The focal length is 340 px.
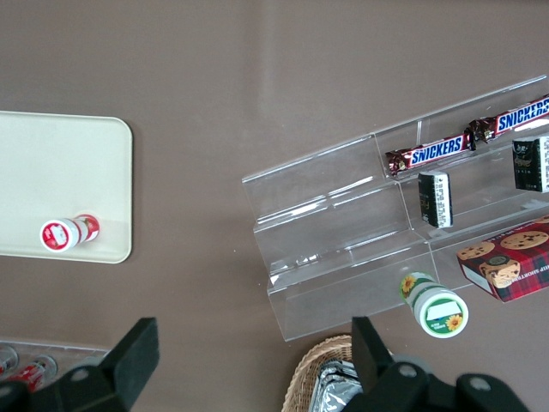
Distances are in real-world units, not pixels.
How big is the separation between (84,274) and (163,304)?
0.155m

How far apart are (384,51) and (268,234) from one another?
35.8 cm

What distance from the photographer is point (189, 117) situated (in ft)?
1.901

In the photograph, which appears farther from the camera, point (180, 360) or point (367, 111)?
point (180, 360)

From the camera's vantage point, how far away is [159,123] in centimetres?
58.4

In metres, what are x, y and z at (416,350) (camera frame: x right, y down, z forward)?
(0.250, 0.269, 0.626)

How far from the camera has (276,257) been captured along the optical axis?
0.606 metres

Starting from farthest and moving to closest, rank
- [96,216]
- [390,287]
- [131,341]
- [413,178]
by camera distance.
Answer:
1. [96,216]
2. [413,178]
3. [390,287]
4. [131,341]

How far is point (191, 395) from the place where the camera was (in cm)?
66.1

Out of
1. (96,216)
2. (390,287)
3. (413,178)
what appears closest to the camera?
(390,287)

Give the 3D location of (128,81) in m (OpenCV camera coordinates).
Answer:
(-0.256, -0.205, 0.578)

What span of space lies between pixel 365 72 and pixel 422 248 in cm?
29.4

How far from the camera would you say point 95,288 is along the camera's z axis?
636mm

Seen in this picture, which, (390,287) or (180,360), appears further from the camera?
(180,360)

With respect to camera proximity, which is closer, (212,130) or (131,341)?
(131,341)

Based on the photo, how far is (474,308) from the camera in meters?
0.609

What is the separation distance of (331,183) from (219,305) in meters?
0.303

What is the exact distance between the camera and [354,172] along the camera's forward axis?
1.900 feet

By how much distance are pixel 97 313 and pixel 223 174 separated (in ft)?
1.183

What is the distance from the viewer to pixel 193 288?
0.626m

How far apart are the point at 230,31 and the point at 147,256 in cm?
41.4

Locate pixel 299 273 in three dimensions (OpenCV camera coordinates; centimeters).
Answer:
(3.4, 12.0, 58.4)

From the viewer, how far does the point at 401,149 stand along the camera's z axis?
1.827ft
